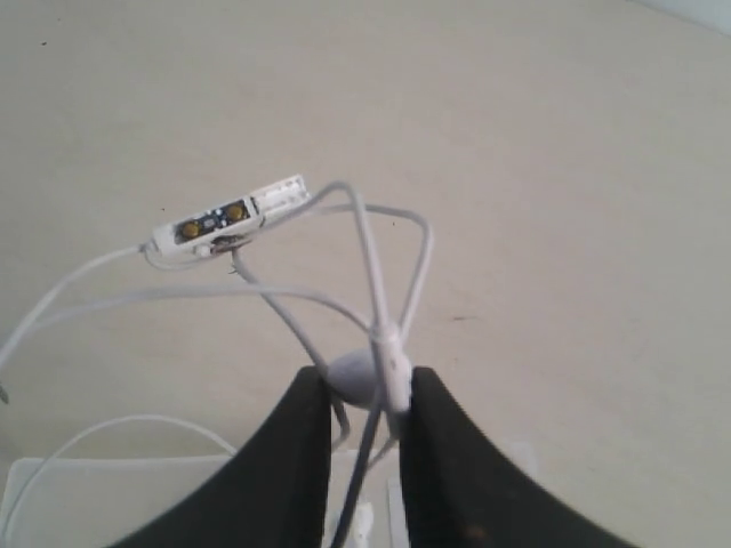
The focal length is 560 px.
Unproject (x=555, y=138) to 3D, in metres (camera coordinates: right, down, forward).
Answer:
(0.117, -0.069, 0.346)

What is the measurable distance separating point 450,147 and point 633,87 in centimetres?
14.8

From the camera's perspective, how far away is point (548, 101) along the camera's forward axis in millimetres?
366

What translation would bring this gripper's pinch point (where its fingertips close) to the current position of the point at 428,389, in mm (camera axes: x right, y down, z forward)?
(12, -7, -19)

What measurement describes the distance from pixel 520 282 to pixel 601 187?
0.293 feet

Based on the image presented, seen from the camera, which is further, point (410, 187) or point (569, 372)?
point (410, 187)

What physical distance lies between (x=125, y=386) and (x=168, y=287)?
4.7 cm

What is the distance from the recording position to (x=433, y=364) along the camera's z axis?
25.0 cm

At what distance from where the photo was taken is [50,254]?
0.268 metres

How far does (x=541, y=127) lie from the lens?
1.149 feet

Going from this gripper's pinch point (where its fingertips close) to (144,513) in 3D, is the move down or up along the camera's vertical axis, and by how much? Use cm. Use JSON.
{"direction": "down", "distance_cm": 6.2}

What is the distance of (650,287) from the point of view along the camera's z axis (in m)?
0.285

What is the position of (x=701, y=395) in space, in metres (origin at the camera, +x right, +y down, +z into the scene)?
(0.150, 0.064, 0.252)

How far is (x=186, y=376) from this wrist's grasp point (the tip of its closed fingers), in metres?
0.140

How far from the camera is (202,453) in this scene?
0.219 metres

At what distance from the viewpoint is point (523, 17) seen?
1.389ft

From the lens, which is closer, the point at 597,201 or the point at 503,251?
the point at 503,251

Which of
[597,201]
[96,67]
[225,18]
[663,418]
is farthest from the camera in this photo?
[225,18]

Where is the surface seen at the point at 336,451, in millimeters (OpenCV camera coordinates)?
(-4, 29, 83)

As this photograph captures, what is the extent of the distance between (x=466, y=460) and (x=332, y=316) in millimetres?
187

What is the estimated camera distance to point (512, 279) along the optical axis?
0.281m

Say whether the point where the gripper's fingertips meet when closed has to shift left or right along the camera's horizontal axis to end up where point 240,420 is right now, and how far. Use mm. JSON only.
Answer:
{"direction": "left", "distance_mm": 49}

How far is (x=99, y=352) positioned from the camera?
0.789 ft

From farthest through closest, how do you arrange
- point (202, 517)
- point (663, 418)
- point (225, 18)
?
point (225, 18) > point (663, 418) > point (202, 517)

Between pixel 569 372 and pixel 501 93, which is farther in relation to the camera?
pixel 501 93

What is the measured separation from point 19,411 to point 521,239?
0.240m

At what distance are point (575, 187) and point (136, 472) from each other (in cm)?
26.1
